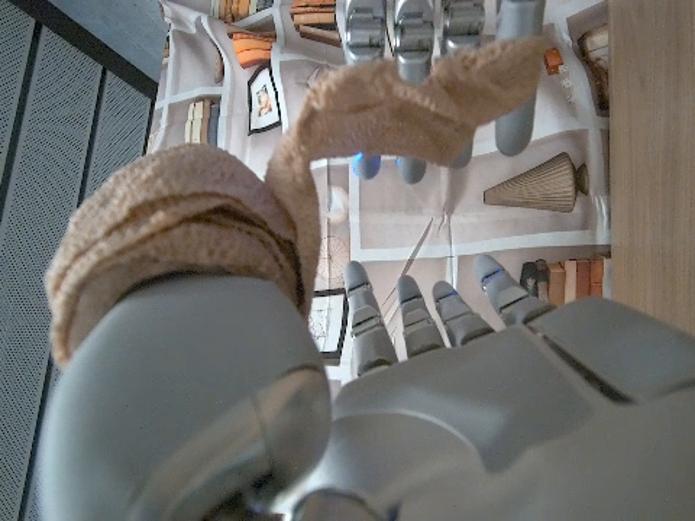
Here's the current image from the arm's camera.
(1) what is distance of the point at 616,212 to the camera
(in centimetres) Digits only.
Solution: 39
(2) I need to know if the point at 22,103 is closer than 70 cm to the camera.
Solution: No.
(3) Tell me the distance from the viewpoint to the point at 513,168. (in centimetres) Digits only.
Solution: 47
